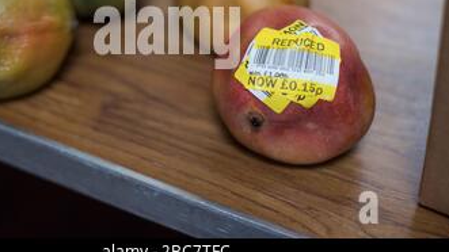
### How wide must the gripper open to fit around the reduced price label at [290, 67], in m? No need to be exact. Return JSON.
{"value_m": 0.06}

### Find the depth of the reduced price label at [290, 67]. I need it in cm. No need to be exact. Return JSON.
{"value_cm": 68}

